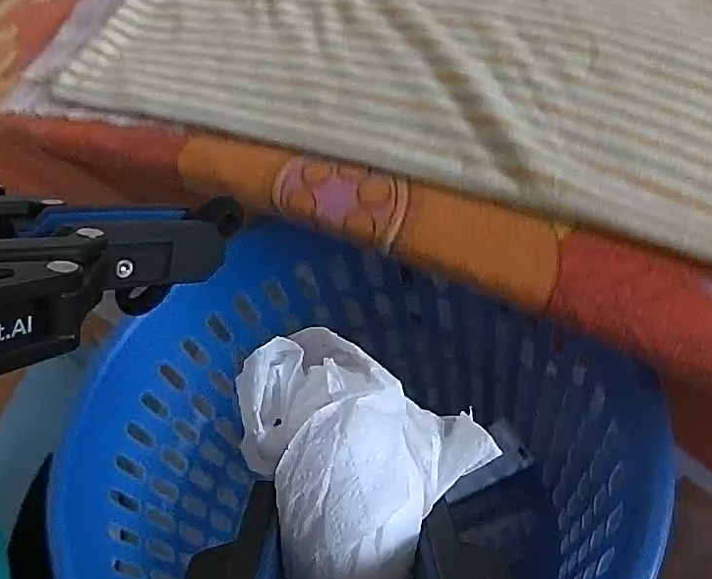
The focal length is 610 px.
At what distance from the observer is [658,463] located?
0.587ft

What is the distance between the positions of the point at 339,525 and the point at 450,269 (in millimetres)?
104

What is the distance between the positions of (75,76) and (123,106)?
0.207 feet

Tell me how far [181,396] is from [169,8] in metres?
0.218

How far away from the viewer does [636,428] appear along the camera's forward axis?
7.69 inches

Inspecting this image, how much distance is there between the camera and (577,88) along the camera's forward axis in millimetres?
201

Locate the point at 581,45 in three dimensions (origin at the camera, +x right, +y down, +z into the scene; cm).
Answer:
(8.7, -9.6, 21.1)

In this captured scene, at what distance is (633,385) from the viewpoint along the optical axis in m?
0.197

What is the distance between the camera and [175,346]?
0.290 meters

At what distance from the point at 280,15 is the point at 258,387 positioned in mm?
219

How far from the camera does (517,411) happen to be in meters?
0.346

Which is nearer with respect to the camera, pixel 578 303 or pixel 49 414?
pixel 578 303

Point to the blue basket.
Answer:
(595,555)

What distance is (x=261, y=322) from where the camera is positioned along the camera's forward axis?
320mm

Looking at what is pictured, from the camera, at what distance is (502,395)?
0.351m

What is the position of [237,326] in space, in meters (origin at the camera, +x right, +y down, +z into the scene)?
(-0.062, 0.019, 0.313)

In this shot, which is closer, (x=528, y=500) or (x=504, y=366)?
(x=504, y=366)

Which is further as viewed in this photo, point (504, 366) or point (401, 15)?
point (504, 366)
